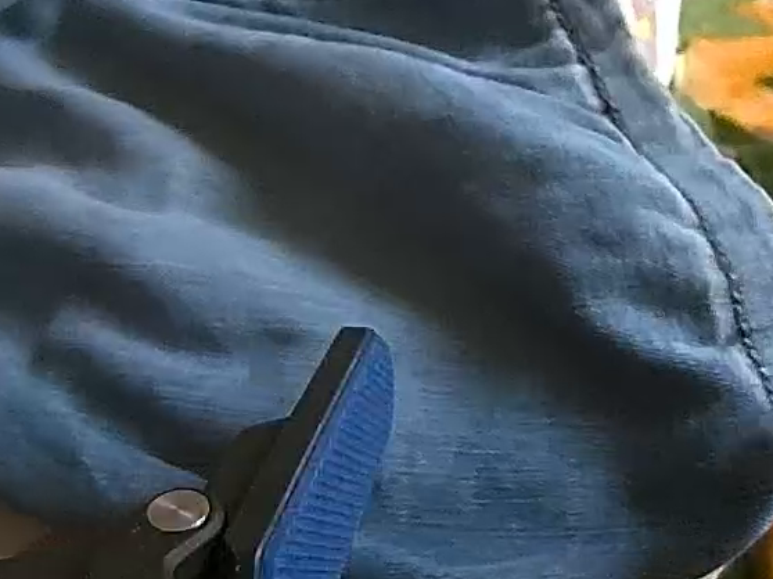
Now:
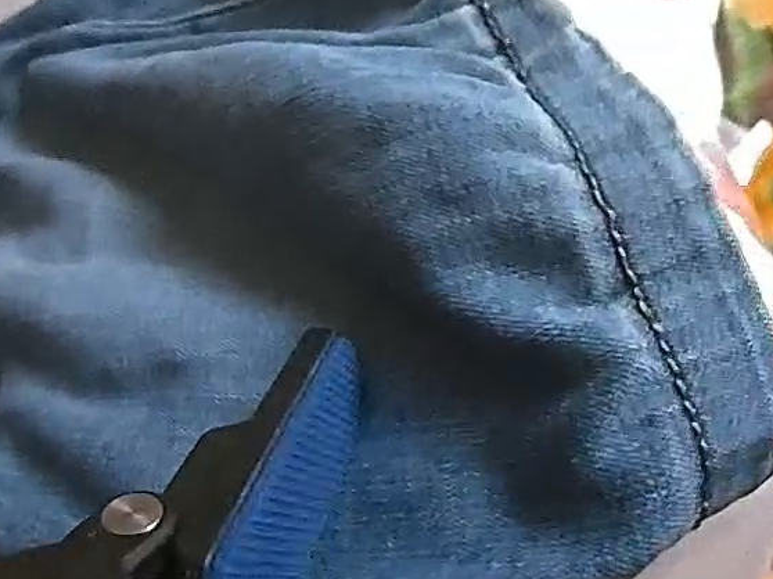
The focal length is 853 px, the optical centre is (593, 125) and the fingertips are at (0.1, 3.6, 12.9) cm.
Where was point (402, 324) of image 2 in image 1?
[535, 339]
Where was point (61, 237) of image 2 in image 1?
[134, 183]
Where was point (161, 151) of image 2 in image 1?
[265, 128]
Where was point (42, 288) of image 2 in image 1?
[126, 233]
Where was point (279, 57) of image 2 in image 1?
[418, 72]
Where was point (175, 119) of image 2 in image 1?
[294, 103]
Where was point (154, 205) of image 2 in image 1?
[244, 175]
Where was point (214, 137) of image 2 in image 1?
[344, 132]
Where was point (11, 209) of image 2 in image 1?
[56, 137]
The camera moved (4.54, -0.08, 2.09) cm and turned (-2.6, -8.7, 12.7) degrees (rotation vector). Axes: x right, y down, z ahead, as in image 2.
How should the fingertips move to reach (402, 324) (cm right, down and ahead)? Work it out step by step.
Same point in image 1: (535, 339)
Lens distortion: small
With the camera's turn undone = (535, 339) rotated by (2.6, 8.7, -12.7) degrees = (708, 293)
Shift in x = 708 − 402 = 306 px
Pixels from centre = 708 − 593 = 115 px
Depth = (focal length × move right − pixels from centre × move ahead) / shift = (853 × 4.54 − 115 × 2.09) / 306 = (3872.62 − 240.35) / 306 = 3632.27 / 306 = 11.9 cm
Right of the camera ≈ -2.8 cm
Down from the camera ≈ 2.9 cm
From the fingertips = (right, down, depth) − fingertips = (-2.8, 2.9, 11.9) − (0.1, 3.6, 12.9) = (-2.9, -0.7, -1.0) cm
Between the fingers? maybe
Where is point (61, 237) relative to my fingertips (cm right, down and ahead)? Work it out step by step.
Same point in image 1: (134, 183)
Lens distortion: too large to triangulate
Depth ≈ 15.2 cm
Right of the camera ≈ -11.1 cm
Down from the camera ≈ 2.3 cm
From the fingertips = (right, down, depth) − fingertips = (-11.1, 2.3, 15.2) − (0.1, 3.6, 12.9) = (-11.2, -1.3, 2.3) cm
Between the fingers? no
